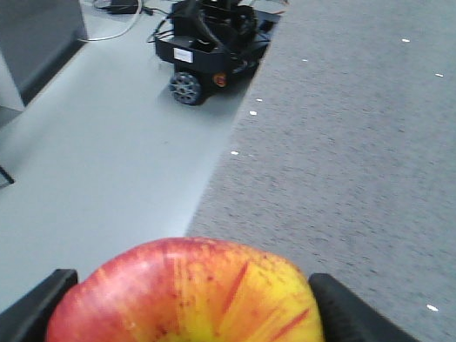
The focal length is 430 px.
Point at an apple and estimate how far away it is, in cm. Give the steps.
Position in the image: (187, 326)
Opposite edges: (48, 327), (321, 327)
Size in pixels = 321 - 48 = 273 px
Real size ~ 5.9 cm
Distance = focal length * real size / size in pixels = 430 * 5.9 / 273 = 9.3 cm
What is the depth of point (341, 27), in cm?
77.1
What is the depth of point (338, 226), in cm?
49.2
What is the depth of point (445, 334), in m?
0.41
